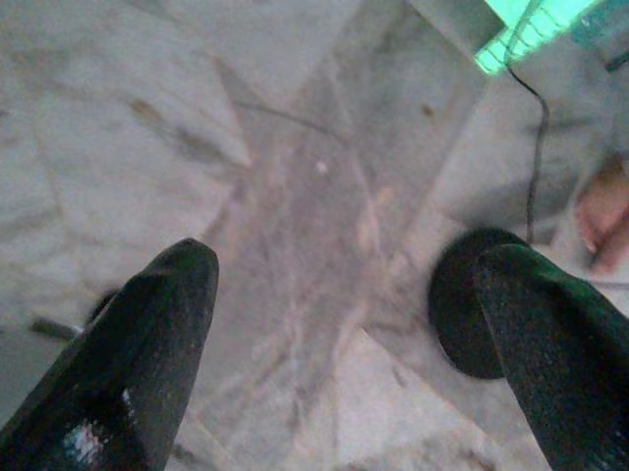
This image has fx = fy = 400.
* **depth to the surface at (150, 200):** 63 cm
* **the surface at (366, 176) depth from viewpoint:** 74 cm
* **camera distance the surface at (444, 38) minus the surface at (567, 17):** 16 cm
